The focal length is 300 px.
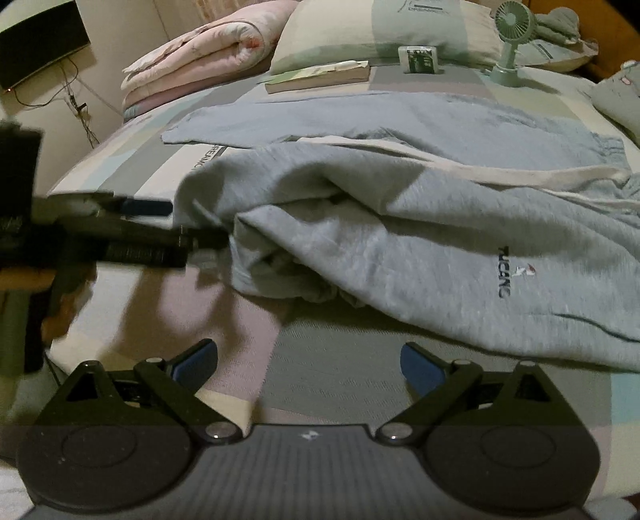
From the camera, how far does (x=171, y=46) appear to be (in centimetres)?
83.8

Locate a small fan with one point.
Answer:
(511, 40)

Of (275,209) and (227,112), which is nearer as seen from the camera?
(275,209)

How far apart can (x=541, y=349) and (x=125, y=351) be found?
32.5cm

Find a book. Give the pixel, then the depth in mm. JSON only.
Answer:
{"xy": [320, 76], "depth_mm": 566}

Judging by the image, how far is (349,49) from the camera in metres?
0.617

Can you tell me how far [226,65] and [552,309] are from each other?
115.0cm

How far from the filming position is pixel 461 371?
81mm

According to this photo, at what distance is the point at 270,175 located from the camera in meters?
0.178

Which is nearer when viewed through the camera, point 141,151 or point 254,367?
point 254,367

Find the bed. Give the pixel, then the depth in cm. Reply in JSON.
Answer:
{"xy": [320, 367], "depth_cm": 18.3}

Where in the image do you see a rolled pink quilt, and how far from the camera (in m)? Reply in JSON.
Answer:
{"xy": [208, 60], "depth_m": 0.861}

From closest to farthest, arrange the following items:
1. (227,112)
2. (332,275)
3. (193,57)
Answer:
1. (332,275)
2. (227,112)
3. (193,57)

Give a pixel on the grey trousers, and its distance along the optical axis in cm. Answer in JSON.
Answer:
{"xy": [400, 239], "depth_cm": 20.2}

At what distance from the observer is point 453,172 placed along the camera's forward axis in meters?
0.216

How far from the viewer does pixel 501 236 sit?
0.594 ft

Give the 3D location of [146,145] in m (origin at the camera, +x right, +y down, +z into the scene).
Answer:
(-0.430, -0.344, 0.646)

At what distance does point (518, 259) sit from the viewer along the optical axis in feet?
0.589

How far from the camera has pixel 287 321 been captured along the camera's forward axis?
8.30 inches

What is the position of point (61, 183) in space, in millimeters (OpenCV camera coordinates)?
(-993, -368, 836)
